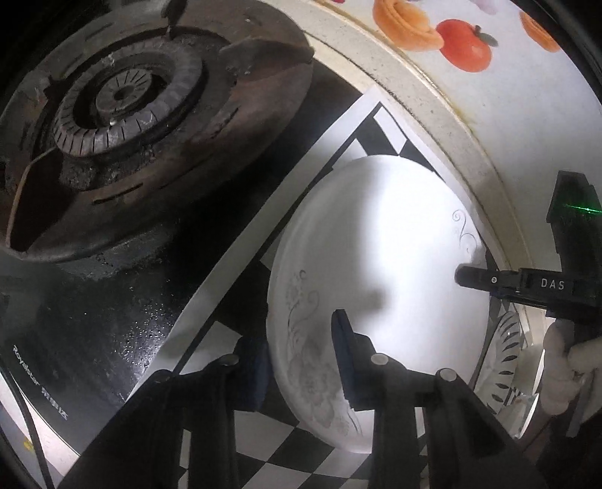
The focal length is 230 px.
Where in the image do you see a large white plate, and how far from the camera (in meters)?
[380, 279], 0.162 meters

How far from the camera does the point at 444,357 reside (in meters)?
0.162

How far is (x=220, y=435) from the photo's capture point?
0.134 ft

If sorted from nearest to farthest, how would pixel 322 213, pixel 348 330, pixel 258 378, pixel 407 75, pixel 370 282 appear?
pixel 258 378, pixel 348 330, pixel 322 213, pixel 370 282, pixel 407 75

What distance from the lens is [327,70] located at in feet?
0.578

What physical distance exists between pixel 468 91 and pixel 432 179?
15.3 centimetres

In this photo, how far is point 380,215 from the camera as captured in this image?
0.518ft

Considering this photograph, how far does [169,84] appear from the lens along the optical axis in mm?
103

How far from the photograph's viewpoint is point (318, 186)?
12.5 centimetres

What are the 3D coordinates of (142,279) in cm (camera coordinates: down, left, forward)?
(1.4, 9.3, 11.0)

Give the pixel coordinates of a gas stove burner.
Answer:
[123,94]

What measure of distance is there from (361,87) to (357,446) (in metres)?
0.308

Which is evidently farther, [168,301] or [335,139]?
[335,139]

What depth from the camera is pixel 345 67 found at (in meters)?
0.193

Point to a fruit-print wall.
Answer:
(467, 41)

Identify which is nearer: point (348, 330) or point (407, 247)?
point (348, 330)

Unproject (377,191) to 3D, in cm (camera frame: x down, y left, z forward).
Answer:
(-4.4, -5.2, 15.0)

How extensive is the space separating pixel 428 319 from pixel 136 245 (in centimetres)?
22.2

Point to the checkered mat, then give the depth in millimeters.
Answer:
[264,443], 123 millimeters

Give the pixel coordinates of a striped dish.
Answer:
[503, 360]

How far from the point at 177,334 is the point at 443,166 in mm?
300

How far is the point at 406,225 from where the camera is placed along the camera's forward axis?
16.6cm
